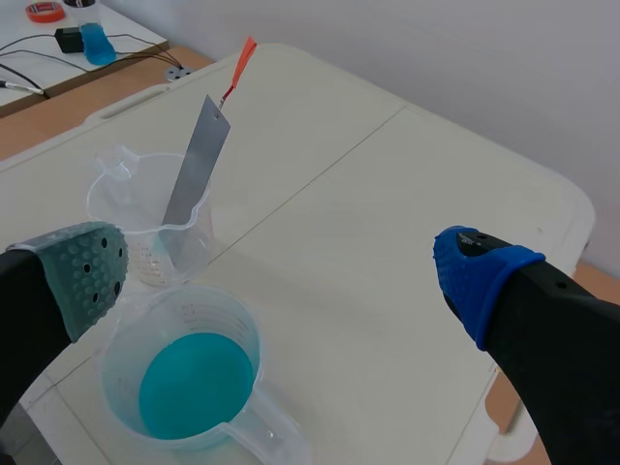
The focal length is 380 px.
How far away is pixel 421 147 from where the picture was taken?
1.599 feet

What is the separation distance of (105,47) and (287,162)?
0.778 m

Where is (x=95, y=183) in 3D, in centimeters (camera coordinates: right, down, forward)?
(-17.5, -3.8, 30.0)

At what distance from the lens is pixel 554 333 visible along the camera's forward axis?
72 mm

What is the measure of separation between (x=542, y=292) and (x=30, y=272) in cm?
10.5

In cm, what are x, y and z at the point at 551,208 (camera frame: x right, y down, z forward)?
(27.4, -2.5, 43.6)

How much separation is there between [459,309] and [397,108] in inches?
18.96

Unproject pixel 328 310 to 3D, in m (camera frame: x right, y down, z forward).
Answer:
(0.012, 0.071, 0.340)

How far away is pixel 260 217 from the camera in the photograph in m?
0.400

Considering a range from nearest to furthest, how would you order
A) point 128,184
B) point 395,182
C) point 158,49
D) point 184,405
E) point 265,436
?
point 265,436
point 184,405
point 128,184
point 395,182
point 158,49

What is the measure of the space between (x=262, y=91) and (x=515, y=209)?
36.9 centimetres

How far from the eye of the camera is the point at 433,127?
51.6cm

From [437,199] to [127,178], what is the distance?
32.0cm

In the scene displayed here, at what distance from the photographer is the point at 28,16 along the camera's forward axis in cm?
104.5

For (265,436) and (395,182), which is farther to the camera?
(395,182)

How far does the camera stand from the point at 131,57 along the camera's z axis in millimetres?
969

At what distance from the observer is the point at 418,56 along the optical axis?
2.099 ft

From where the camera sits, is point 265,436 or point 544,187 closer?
point 265,436

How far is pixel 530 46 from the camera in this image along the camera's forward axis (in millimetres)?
529

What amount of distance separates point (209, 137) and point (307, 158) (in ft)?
0.613

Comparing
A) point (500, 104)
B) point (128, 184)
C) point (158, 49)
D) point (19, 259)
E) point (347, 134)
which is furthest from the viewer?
point (158, 49)

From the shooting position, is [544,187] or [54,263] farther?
[544,187]

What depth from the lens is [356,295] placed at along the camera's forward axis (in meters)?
0.351
